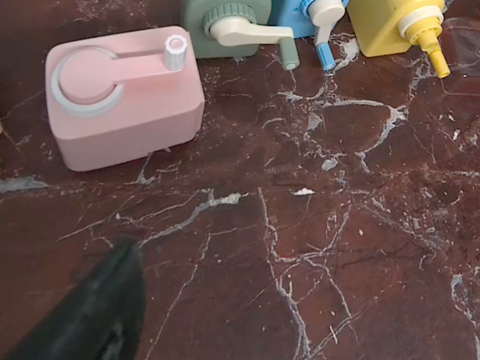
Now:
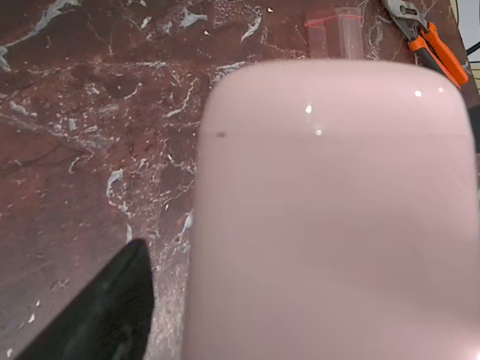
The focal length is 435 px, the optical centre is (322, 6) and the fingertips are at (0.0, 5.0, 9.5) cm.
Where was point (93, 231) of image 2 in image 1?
[447, 333]
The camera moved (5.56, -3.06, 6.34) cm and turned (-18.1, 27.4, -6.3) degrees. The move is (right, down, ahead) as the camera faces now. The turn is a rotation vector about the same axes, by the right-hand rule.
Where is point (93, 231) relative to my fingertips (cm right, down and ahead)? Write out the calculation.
Match in image 1: (447, 333)
Lens distortion: small
With the camera's turn undone = (447, 333) rotated by (18.1, -27.4, 6.3) degrees = (206, 152)
Disparity in x = 206 - 93 = 113 px
Pixels from centre = 206 - 322 = -116 px
Depth = (focal length * move right - pixels from centre * move ahead) / disparity = (435 * 5.56 - (-116) * 6.34) / 113 = (2418.6 - (-735.44)) / 113 = 3154.04 / 113 = 27.9 cm
Right of the camera ~ -14.7 cm
Down from the camera ~ 13.6 cm
From the fingertips = (right, down, depth) - fingertips = (-14.7, 13.6, 27.9) - (0.0, 5.0, 9.5) = (-14.7, 8.6, 18.4) cm
Between the fingers? no
